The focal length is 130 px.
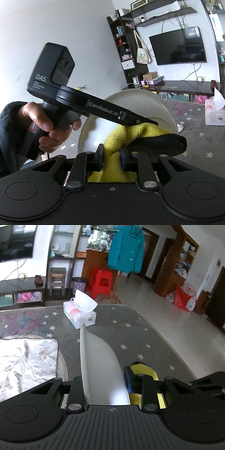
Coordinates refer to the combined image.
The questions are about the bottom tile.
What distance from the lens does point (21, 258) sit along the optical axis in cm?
140.4

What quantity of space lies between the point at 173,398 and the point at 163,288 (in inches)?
155.73

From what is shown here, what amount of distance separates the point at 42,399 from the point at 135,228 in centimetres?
188.3

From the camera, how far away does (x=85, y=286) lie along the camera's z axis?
6.997ft

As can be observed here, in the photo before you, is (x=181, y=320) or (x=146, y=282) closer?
(x=181, y=320)

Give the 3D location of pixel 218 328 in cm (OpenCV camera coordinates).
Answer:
(368.5, -30.6, 337.0)

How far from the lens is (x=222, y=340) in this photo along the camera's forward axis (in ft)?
9.294

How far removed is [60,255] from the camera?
1.491 metres

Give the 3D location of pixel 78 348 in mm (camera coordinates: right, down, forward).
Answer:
(-106, 36, 397)

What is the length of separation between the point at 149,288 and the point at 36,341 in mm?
4169

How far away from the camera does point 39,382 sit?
276mm

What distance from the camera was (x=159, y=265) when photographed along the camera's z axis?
159.97 inches

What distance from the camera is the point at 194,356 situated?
183.8 centimetres

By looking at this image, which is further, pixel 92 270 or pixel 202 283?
pixel 202 283

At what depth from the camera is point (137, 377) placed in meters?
0.106

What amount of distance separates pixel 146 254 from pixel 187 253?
1.827 metres

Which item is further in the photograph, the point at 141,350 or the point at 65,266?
the point at 65,266
